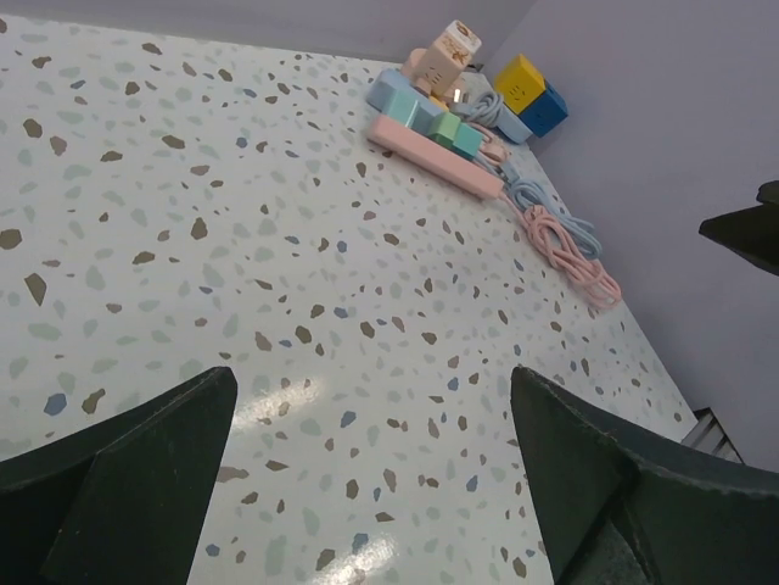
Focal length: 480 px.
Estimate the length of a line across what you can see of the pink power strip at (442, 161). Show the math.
Real span: about 20.2 cm
Opposite edges: (372, 124), (501, 193)
Span in the image = sqrt((501 - 372)^2 + (193 - 124)^2) = 146 px
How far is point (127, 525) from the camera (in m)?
0.09
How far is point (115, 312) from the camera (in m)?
0.37
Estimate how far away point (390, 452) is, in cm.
44.1
